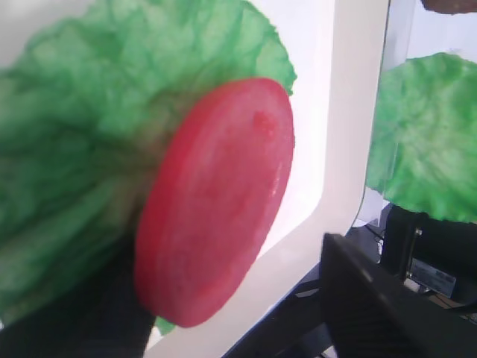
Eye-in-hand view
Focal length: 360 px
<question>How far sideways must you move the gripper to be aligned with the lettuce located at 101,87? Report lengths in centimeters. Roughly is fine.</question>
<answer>4 centimeters left, roughly.</answer>
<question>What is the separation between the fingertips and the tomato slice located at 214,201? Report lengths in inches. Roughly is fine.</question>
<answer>approx 1 inch</answer>
